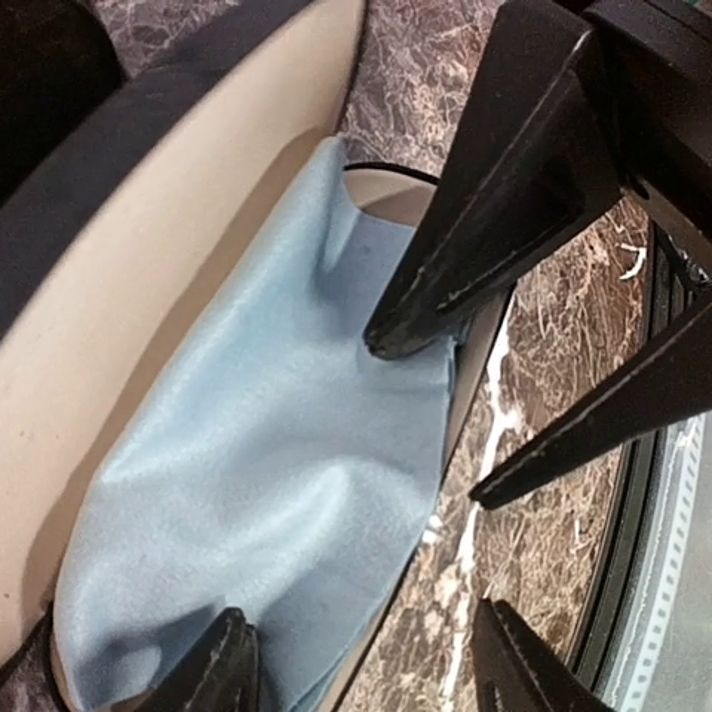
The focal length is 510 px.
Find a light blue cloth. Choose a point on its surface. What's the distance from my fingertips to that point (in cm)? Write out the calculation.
Where the fingertips would meet: at (367, 627), depth ≈ 9.2 cm
Light blue cloth: at (267, 485), depth ≈ 9.5 cm
Forward = object depth − fingertip depth = 9.5 − 9.2 = 0.3 cm
Right of the fingertips ≈ -1.9 cm
Down from the fingertips ≈ -2.9 cm
Total distance = √(forward² + right² + down²) = √(0.3² + (-1.9)² + (-2.9)²) = 3.5 cm
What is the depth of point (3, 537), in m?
0.075
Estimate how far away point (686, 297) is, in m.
0.325
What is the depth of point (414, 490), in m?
0.098
